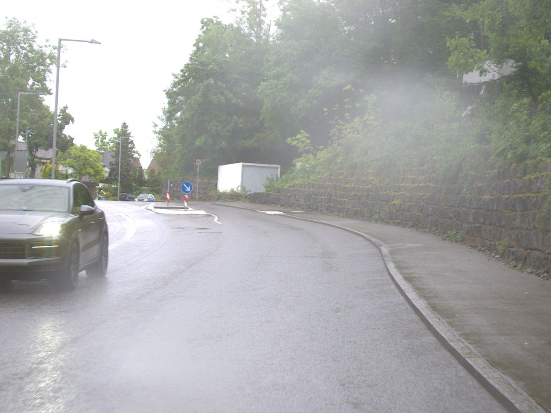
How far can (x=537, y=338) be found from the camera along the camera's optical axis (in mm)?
12322

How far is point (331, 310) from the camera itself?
15.8 metres

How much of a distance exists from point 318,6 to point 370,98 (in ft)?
22.9

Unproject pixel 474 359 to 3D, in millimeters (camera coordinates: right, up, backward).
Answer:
(1792, -1372, -10624)

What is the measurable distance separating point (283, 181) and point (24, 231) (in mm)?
59392

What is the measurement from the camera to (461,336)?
12371mm

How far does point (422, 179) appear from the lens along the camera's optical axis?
4706 cm

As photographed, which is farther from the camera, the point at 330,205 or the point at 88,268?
the point at 330,205

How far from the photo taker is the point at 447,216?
4014cm

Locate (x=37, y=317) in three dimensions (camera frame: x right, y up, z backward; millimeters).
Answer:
(-2879, -1336, -14277)

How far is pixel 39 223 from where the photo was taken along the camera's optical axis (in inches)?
693

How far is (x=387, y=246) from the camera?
109ft

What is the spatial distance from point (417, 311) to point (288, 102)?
6128cm

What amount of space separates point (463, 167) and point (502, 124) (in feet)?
6.14

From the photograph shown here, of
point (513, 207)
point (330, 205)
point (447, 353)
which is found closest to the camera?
point (447, 353)

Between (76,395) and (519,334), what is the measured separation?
5542mm

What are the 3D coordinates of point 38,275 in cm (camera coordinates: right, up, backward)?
(-348, -101, -1731)

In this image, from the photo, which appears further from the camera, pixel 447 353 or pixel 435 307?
pixel 435 307

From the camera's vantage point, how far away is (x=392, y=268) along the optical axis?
25.2 meters

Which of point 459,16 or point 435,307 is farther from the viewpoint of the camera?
point 459,16

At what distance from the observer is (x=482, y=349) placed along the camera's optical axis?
1125 centimetres

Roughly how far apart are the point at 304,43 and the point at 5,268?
63807mm

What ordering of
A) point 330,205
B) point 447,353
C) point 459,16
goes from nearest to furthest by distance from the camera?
point 447,353
point 330,205
point 459,16
